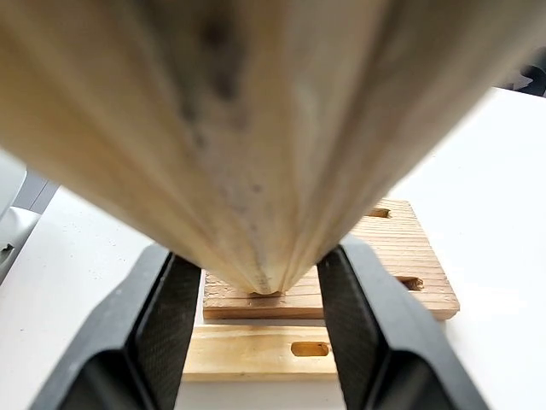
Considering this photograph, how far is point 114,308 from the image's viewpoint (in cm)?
5.9

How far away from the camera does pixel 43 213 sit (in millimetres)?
264

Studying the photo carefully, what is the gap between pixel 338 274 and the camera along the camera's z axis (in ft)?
0.24

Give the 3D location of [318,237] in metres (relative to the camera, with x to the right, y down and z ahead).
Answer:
(0.013, 0.005, 0.067)

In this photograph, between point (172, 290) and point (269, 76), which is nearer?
point (269, 76)

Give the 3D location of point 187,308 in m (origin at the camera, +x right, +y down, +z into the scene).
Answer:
(-0.024, 0.027, 0.079)

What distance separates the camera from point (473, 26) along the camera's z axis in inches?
1.42

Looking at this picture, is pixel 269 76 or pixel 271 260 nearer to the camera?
pixel 269 76

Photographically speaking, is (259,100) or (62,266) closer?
(259,100)

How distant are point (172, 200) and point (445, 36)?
51mm

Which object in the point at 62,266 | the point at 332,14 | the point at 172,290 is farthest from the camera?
the point at 62,266

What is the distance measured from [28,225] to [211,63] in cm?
31.9

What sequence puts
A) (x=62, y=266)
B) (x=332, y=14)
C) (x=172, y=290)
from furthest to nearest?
(x=62, y=266)
(x=172, y=290)
(x=332, y=14)

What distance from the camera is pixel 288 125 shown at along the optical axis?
41mm

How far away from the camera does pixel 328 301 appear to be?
3.14 inches

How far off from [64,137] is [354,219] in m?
0.06

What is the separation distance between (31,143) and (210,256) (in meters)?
0.04

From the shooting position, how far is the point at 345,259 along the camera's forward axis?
0.07 meters

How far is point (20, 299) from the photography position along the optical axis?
0.21m

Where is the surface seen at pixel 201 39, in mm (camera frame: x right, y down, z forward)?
(-8, -23, 33)

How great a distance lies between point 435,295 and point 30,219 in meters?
0.36

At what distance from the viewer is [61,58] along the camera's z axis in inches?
1.30
